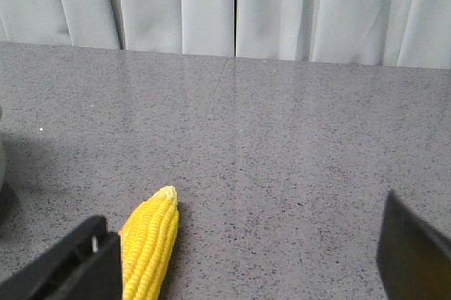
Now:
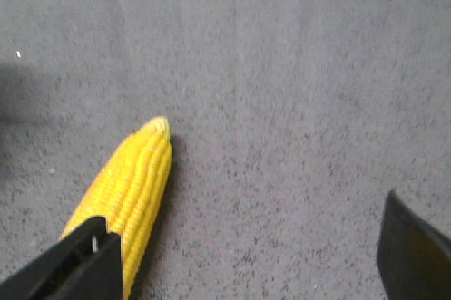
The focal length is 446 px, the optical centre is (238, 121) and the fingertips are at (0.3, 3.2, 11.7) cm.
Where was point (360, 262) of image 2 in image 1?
out of view
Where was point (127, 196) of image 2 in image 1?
[141, 255]
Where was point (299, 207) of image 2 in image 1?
[292, 269]
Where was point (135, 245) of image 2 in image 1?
[147, 299]
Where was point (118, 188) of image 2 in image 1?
[133, 248]
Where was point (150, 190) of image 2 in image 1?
[160, 251]
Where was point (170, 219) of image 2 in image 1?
[176, 280]
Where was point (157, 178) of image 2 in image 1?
[166, 240]
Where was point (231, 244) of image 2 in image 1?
out of view
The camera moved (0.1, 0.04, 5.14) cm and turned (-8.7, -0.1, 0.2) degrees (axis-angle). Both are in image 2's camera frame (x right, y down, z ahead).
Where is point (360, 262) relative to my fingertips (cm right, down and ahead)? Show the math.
In image 1: out of view, so can't triangulate
Estimated depth ≈ 29.9 cm
Right of the camera = (x − centre x) × depth ÷ focal length = (360 − 238) × 29.9 ÷ 446 = 8.2 cm
Down from the camera = (y − centre y) × depth ÷ focal length = (262 − 121) × 29.9 ÷ 446 = 9.5 cm
Offset = (right, down, depth) − fingertips = (8.2, 9.5, 29.9) − (0.3, 3.2, 11.7) = (7.9, 6.3, 18.2) cm
Would closing now pinch that exact spot? no
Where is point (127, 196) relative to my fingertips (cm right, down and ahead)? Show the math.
In image 1: (141, 255)
Lens distortion: small
With the camera's turn undone = (141, 255) rotated by (8.7, 0.1, -0.2) degrees = (145, 184)
Shift in x = 145 − 127 = 18 px
Pixels from centre = 145 − 238 = -93 px
Depth = (focal length × move right − pixels from centre × move ahead) ÷ shift = (446 × 0.1 − (-93) × 5.14) ÷ 18 = (44.6 − (-478.02)) ÷ 18 = 522.62 ÷ 18 = 29.0 cm
Right of the camera = (x − centre x) × depth ÷ focal length = (127 − 238) × 29.0 ÷ 446 = -7.2 cm
Down from the camera = (y − centre y) × depth ÷ focal length = (196 − 121) × 29.0 ÷ 446 = 4.9 cm
Offset = (right, down, depth) − fingertips = (-7.2, 4.9, 29.0) − (0.3, 3.2, 11.7) = (-7.5, 1.7, 17.3) cm
Would closing now pinch that exact spot? no
